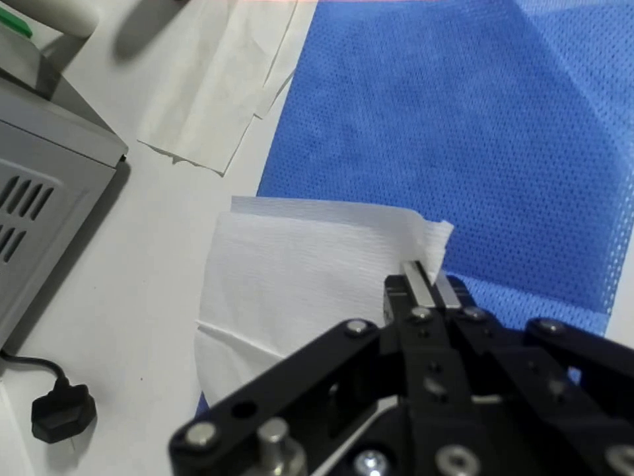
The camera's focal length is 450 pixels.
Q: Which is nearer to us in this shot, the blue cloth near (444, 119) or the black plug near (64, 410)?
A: the blue cloth
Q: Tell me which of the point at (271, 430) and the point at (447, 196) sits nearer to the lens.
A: the point at (271, 430)
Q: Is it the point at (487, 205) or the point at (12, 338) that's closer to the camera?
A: the point at (487, 205)
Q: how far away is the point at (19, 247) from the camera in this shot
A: 45.3 centimeters
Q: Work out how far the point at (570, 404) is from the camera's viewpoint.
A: 8.3 centimeters
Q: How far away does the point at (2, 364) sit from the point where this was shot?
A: 52.2 centimeters
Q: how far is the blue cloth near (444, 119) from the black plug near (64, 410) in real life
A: 39.3 centimeters
